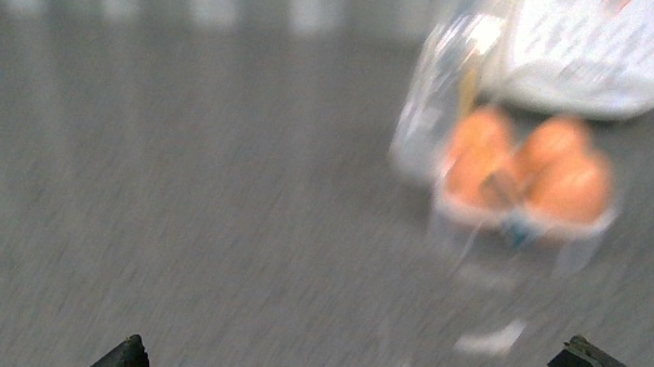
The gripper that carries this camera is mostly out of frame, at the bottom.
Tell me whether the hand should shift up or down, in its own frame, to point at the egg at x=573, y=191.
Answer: down
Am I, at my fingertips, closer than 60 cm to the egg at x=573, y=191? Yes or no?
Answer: yes
